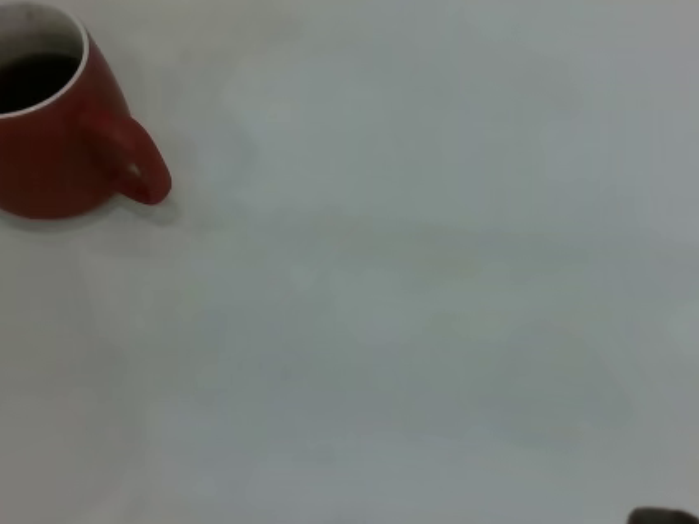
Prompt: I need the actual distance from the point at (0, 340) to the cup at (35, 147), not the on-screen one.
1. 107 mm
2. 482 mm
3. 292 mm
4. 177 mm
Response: 1

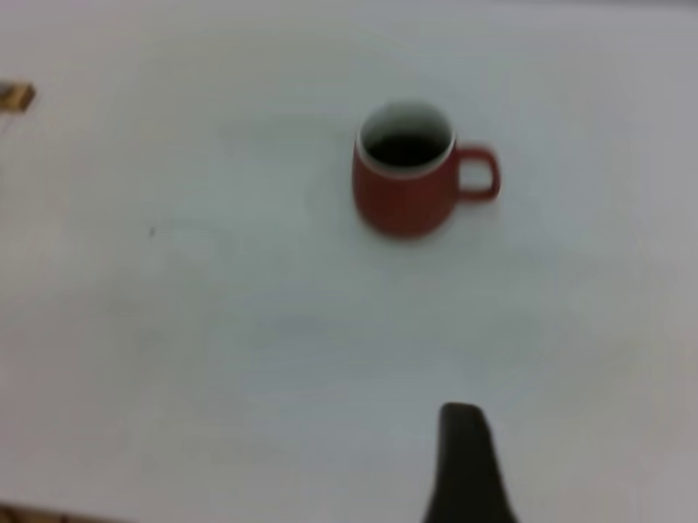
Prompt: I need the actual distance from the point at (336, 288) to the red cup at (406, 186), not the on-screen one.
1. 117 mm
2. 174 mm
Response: 1

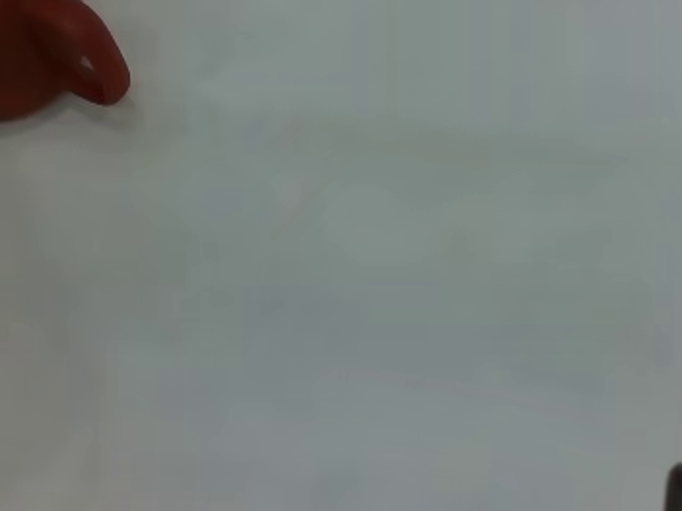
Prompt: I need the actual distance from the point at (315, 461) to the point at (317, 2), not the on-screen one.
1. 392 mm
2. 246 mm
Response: 2

